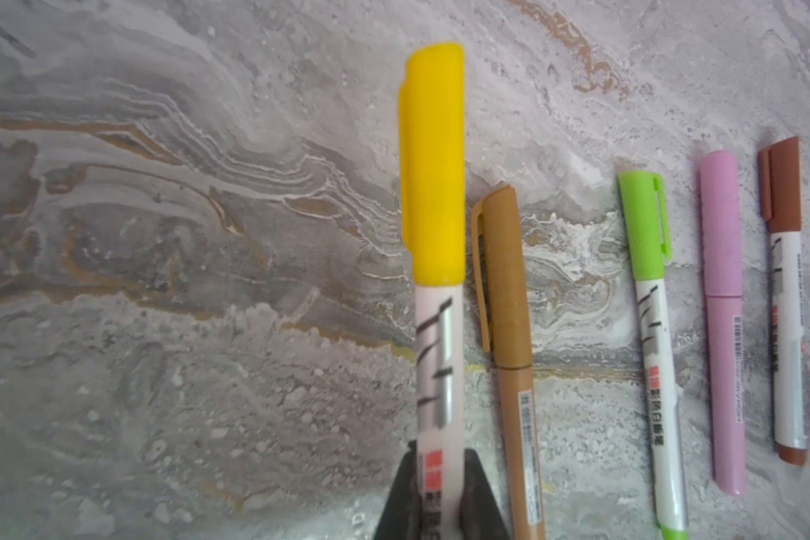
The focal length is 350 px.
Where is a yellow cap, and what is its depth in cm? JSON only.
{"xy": [431, 91], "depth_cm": 6.5}
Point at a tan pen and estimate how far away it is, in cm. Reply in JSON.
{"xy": [496, 221], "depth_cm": 11.7}
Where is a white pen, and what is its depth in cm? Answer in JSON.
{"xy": [642, 185], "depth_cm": 13.5}
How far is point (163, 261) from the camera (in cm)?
10.0
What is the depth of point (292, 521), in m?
0.11
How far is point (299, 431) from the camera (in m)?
0.11
